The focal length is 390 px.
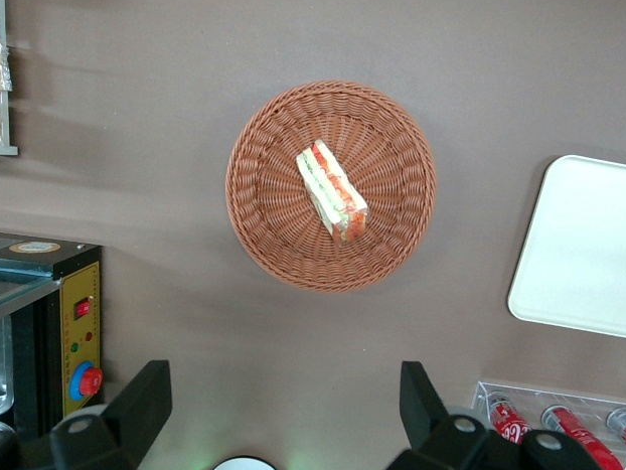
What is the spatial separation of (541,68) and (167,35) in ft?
1.778

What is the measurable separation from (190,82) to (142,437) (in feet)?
1.817

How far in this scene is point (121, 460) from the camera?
84mm

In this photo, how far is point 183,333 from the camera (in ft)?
2.158

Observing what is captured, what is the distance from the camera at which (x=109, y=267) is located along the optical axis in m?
0.639

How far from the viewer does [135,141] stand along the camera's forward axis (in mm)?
598

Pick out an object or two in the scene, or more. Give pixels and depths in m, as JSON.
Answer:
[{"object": "basket", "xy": [265, 211], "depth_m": 0.595}, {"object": "tray", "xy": [587, 257], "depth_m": 0.607}, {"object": "sandwich", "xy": [332, 193], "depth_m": 0.486}]

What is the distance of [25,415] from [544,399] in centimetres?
80.7

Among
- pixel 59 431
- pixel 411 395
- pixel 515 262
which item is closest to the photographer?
pixel 59 431

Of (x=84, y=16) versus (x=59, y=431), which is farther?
(x=84, y=16)

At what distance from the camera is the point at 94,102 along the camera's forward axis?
589mm

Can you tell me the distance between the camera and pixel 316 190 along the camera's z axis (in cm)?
50.5

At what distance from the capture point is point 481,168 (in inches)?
23.20

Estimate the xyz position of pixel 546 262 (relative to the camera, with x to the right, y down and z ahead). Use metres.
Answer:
(0.372, 0.043, 0.611)

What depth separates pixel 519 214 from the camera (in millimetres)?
601

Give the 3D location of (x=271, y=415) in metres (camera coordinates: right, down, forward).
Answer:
(-0.074, 0.319, 0.683)

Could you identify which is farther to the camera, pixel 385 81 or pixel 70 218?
pixel 70 218

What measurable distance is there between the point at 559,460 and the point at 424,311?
1.863ft
